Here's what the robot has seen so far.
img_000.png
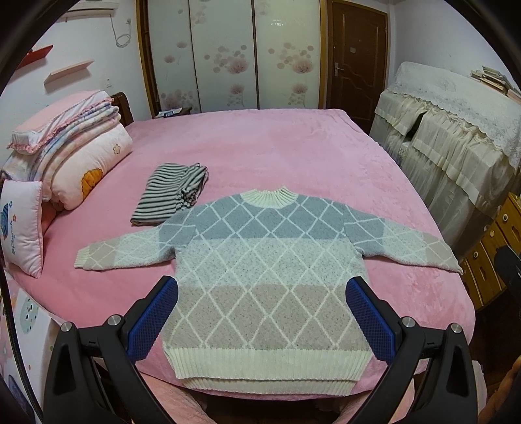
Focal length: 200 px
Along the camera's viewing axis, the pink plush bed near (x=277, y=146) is 900 mm out.
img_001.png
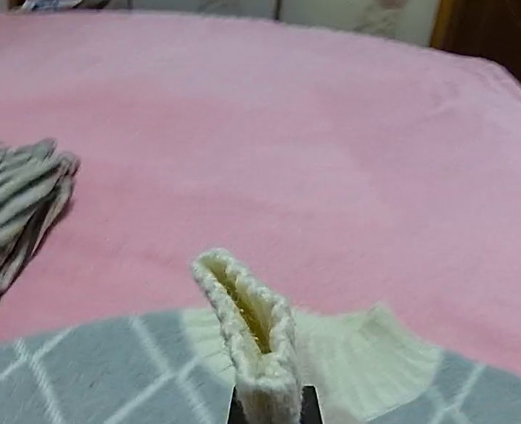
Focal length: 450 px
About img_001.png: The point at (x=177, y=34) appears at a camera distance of 1059 mm.
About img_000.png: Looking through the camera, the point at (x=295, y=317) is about 354 mm away.
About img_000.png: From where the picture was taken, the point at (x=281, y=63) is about 1669 mm away.
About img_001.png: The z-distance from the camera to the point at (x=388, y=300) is 327 mm.
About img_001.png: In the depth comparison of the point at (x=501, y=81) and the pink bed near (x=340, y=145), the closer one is the pink bed near (x=340, y=145).
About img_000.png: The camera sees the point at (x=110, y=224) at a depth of 578 mm.
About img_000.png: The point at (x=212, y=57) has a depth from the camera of 1641 mm.
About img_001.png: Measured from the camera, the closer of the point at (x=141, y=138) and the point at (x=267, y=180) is the point at (x=267, y=180).
